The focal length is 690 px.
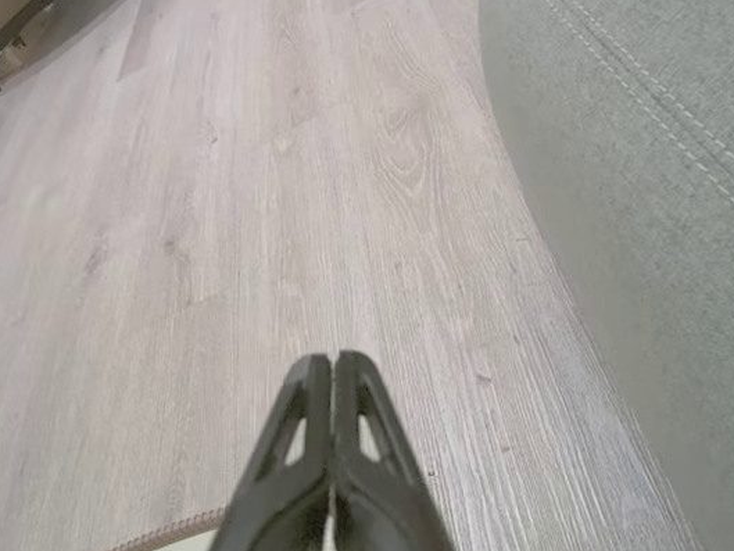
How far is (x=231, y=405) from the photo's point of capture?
776mm

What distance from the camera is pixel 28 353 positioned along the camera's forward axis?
3.461 feet

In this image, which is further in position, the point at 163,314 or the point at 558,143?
the point at 163,314

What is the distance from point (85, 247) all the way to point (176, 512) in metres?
0.627

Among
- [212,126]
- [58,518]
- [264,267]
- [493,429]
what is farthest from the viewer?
[212,126]

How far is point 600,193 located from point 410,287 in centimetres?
47.7

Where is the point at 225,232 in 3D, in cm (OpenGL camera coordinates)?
(-20.6, 6.1, -100.5)

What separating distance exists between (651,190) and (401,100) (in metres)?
0.785

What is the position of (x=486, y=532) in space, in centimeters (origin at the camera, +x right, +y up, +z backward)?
(9.4, -20.3, -55.9)

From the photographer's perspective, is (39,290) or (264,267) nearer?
(264,267)

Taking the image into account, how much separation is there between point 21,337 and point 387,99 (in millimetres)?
693

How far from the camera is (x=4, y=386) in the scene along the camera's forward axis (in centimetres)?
102.3

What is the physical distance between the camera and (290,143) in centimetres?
108.2

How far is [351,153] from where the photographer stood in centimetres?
98.9

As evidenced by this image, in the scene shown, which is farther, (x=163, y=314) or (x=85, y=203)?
(x=85, y=203)

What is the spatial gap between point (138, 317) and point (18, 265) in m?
0.441

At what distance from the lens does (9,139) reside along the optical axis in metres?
1.775

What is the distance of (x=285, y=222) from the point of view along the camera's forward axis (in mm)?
956

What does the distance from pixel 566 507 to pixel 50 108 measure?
5.527 ft

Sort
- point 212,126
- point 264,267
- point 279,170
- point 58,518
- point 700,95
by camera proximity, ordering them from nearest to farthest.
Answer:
1. point 700,95
2. point 58,518
3. point 264,267
4. point 279,170
5. point 212,126

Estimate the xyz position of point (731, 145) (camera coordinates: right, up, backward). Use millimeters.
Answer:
(124, 44, -243)

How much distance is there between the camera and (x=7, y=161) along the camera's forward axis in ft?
5.442

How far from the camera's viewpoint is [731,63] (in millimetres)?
255
